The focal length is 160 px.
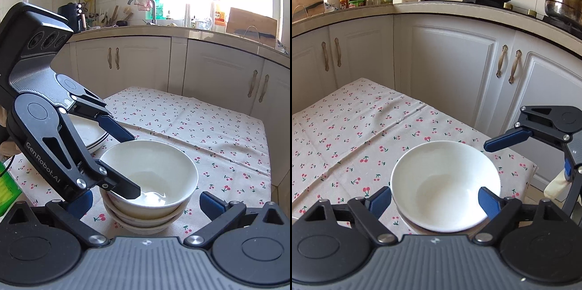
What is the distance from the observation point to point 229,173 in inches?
11.65

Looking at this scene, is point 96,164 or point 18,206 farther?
point 96,164

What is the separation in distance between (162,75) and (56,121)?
2.779 feet

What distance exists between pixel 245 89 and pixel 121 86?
2.433ft

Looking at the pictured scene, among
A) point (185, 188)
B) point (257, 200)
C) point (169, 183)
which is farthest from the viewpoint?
point (257, 200)

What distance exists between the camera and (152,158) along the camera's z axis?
0.200 m

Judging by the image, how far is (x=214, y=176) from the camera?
0.961 ft

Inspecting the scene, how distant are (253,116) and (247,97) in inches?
3.99

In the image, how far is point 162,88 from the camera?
900mm

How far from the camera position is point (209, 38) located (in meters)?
0.589

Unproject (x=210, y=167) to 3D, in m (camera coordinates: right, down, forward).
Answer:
(0.130, 0.044, 0.311)

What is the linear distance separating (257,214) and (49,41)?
0.199 metres

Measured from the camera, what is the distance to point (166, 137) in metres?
0.386

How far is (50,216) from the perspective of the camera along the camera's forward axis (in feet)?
0.247

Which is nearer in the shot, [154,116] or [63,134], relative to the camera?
[63,134]

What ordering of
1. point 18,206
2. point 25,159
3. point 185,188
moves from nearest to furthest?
point 18,206 → point 185,188 → point 25,159

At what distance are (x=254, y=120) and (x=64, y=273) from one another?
62.1 centimetres

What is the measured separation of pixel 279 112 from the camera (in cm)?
61.1

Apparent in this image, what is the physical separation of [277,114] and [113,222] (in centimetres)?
85.1

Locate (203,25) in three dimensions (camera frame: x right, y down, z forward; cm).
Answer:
(28.5, -59.6, 62.9)

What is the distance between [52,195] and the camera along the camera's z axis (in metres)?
0.249

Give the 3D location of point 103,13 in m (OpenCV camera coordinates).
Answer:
(-0.399, -1.263, 1.179)
